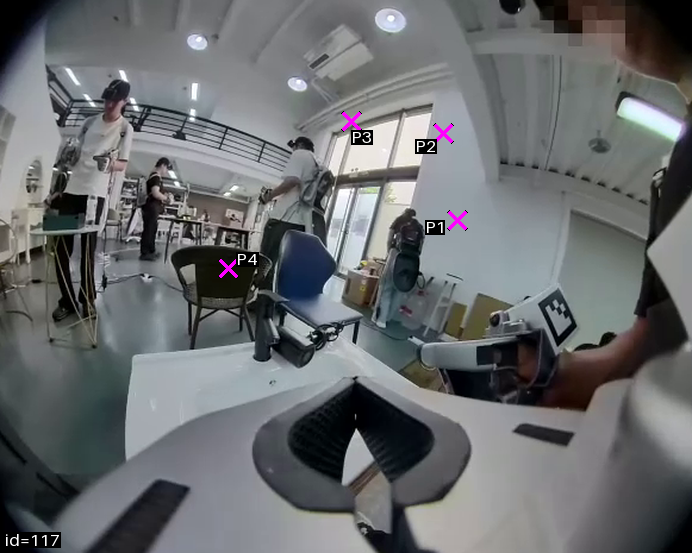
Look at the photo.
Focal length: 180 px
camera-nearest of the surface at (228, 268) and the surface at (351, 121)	The surface at (228, 268).
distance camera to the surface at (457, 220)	7.7 feet.
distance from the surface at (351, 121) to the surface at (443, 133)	10.3 feet.
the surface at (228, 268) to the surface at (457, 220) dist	9.3 feet.
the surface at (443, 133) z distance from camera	8.1 feet.
